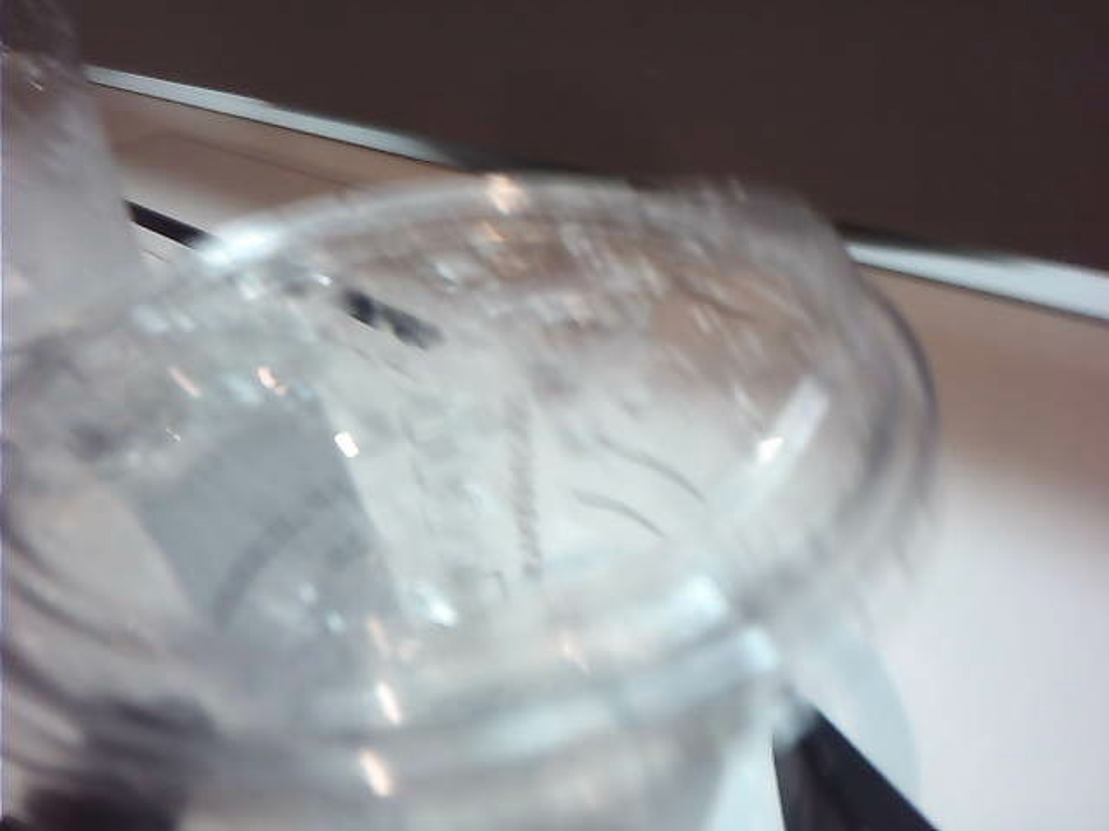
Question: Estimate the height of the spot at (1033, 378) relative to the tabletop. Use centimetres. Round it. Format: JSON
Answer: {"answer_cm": 0}

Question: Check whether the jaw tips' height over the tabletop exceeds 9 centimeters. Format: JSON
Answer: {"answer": false}

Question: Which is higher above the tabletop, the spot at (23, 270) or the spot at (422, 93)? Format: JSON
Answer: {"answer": "spot at (23, 270)"}

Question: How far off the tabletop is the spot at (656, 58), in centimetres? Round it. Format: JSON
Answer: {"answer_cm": 7}

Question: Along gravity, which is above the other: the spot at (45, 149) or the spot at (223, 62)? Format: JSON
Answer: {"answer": "spot at (45, 149)"}

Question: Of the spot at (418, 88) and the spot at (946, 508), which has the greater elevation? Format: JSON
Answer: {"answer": "spot at (418, 88)"}

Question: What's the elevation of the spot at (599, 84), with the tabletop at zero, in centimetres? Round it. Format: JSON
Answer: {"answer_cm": 6}

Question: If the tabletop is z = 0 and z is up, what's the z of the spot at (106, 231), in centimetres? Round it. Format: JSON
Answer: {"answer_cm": 7}

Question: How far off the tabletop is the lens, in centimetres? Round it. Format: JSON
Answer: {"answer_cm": 15}

